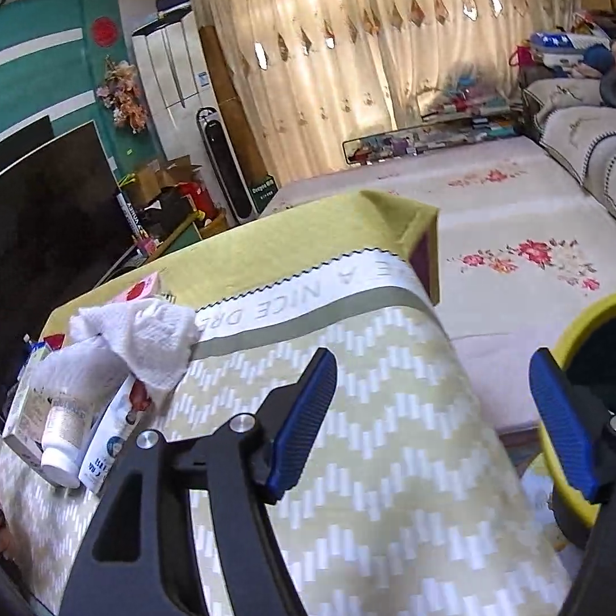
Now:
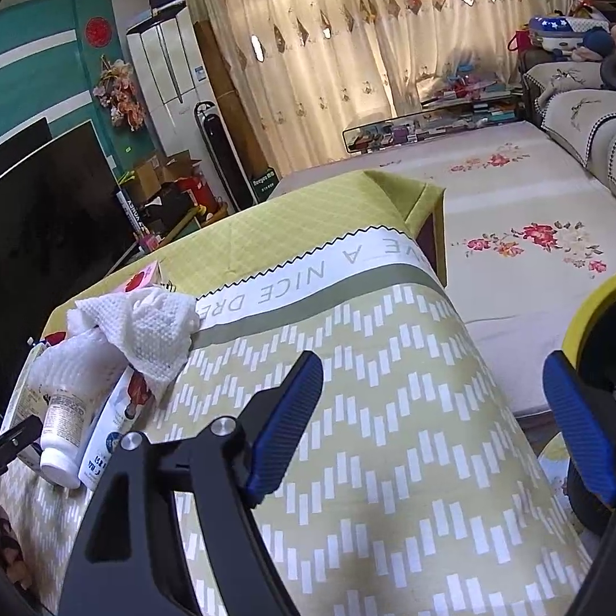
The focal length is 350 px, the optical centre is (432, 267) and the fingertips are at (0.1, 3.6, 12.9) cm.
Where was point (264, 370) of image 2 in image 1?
[260, 383]
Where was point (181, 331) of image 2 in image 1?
[181, 342]
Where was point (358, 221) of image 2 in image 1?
[353, 242]
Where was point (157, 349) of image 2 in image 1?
[158, 359]
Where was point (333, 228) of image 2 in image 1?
[329, 248]
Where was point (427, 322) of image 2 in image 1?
[415, 344]
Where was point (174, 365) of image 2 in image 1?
[174, 375]
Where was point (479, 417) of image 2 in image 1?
[460, 435]
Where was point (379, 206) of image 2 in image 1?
[373, 228]
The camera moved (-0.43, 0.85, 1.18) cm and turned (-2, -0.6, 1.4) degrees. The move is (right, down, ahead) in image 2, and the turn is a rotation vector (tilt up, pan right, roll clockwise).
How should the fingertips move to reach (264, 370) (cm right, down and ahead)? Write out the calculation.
Same point in image 1: (260, 383)
Lens distortion: too large to triangulate
Depth by eye: about 19.9 cm
Right of the camera: about -10.7 cm
Down from the camera: about 6.6 cm
From the fingertips = (right, down, depth) - fingertips = (-10.7, 6.6, 19.9) - (0.1, 3.6, 12.9) = (-10.8, 3.0, 7.0) cm
Between the fingers? no
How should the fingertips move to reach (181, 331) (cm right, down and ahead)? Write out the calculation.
Same point in image 1: (181, 342)
Lens distortion: too large to triangulate
Depth by eye: about 21.8 cm
Right of the camera: about -19.5 cm
Down from the camera: about 5.0 cm
From the fingertips = (right, down, depth) - fingertips = (-19.5, 5.0, 21.8) - (0.1, 3.6, 12.9) = (-19.6, 1.4, 8.9) cm
Between the fingers? no
